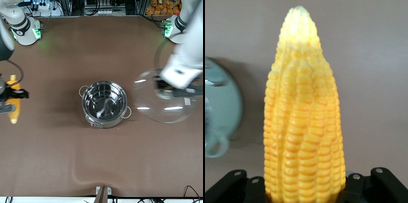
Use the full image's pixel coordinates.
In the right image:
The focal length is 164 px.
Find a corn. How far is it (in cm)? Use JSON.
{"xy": [303, 127], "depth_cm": 8.2}
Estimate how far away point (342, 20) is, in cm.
39.4
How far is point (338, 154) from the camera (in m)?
0.092
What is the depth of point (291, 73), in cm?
8.2
